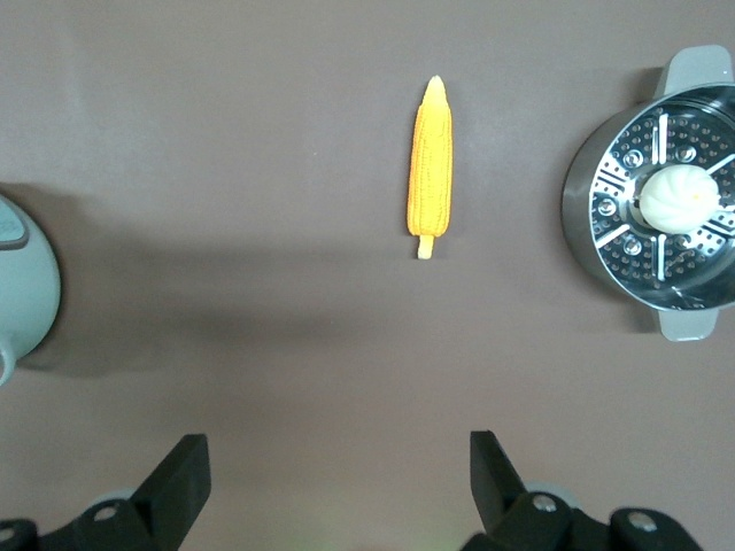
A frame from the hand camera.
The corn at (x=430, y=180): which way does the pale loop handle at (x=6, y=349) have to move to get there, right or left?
right
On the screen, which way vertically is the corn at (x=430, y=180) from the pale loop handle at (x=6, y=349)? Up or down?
up
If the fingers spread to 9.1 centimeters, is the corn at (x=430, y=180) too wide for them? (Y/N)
N
